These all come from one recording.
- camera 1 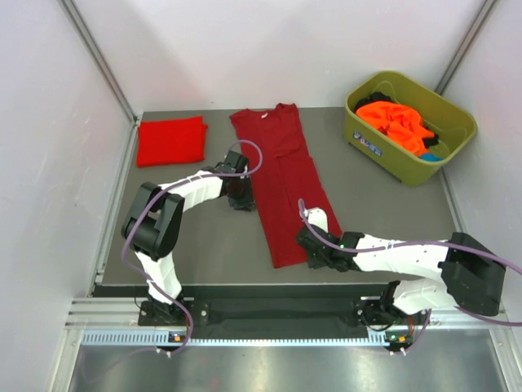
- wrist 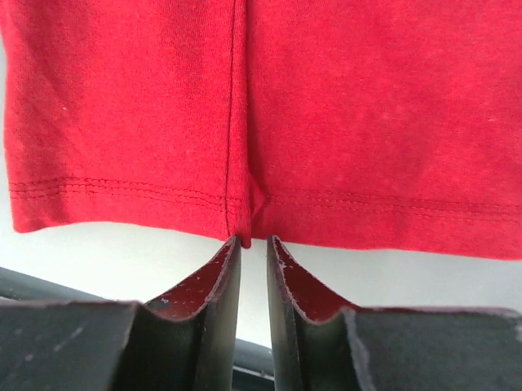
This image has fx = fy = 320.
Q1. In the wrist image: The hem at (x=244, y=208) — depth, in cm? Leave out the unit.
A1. 14.6

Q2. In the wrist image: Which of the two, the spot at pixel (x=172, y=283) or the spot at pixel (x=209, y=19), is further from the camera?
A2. spot at pixel (x=172, y=283)

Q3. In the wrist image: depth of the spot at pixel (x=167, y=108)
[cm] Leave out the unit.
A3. 14.1

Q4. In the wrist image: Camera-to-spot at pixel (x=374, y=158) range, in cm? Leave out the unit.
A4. 14.3

